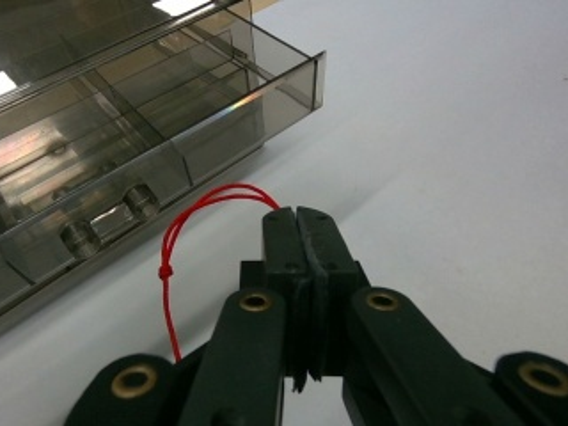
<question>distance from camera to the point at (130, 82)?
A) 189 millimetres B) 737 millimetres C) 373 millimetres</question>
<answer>A) 189 millimetres</answer>
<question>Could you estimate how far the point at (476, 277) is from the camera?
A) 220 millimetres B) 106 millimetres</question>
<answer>A) 220 millimetres</answer>
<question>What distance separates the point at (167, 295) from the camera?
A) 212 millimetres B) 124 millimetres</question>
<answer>A) 212 millimetres</answer>
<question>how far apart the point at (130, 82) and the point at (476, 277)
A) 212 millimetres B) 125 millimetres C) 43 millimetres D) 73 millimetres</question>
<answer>A) 212 millimetres</answer>
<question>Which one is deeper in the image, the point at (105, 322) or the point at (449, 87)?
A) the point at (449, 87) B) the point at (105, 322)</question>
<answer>A) the point at (449, 87)</answer>
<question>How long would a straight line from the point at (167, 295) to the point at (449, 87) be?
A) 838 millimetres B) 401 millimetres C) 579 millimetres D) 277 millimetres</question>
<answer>D) 277 millimetres</answer>
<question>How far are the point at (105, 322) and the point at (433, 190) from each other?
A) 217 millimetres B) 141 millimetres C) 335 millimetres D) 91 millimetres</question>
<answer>A) 217 millimetres</answer>
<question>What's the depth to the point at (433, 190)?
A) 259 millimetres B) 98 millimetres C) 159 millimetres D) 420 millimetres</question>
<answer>A) 259 millimetres</answer>
